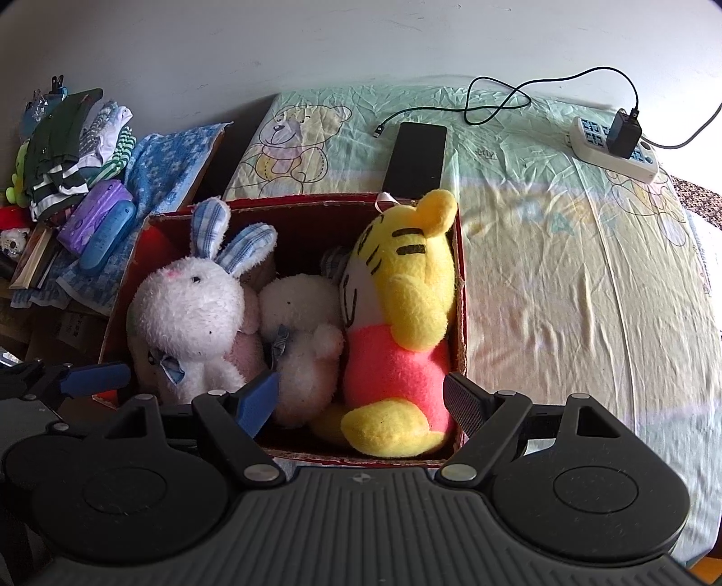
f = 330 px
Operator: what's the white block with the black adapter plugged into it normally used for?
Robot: It supplies mains power to several plugged-in devices at once.
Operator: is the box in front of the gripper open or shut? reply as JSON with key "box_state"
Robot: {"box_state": "open"}
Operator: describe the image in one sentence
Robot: A wrist-camera view of a dark gripper in front of a box of plush toys on a patterned sheet, with a phone, a cable and a power strip behind it and a pile of clothes to the left.
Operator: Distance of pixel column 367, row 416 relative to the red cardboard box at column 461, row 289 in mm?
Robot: 102
